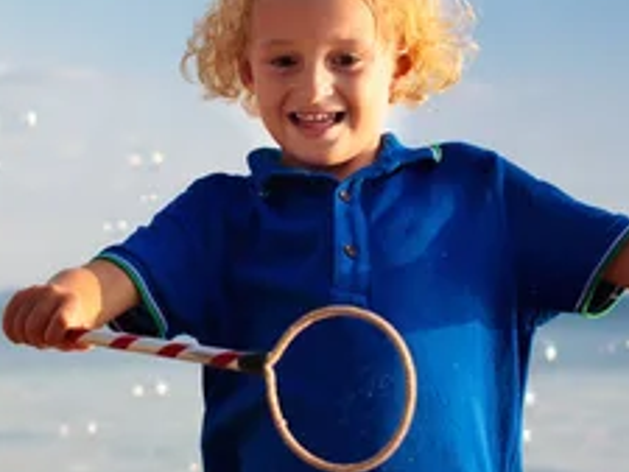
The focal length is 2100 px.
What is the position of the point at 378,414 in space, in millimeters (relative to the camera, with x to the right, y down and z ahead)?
(84, 232, 2724)

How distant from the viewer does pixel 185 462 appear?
1229 centimetres

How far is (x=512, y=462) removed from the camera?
2902mm

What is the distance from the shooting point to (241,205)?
2984 millimetres

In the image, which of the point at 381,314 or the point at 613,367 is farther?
the point at 613,367

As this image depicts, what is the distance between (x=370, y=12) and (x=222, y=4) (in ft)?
0.93

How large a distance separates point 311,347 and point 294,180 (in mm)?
269

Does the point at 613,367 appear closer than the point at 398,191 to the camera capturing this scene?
No

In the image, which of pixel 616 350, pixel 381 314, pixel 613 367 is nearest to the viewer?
pixel 381 314

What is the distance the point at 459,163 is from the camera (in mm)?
2984

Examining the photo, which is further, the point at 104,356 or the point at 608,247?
the point at 104,356

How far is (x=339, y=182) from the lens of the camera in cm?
289

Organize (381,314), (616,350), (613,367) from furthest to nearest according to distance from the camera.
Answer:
(616,350) → (613,367) → (381,314)

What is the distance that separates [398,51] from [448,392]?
0.57 meters

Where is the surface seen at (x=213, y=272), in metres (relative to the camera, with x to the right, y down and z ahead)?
(-0.14, 0.05, 2.94)

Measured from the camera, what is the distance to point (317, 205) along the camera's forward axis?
290 cm

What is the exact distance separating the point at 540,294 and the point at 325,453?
0.43 metres

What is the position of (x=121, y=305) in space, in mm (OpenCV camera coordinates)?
(-260, 94, 2848)

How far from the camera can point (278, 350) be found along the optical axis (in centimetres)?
261

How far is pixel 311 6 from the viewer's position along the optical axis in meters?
2.90

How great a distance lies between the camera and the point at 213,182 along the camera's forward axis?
3039mm

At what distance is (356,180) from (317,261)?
131 millimetres

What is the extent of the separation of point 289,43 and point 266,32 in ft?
0.13
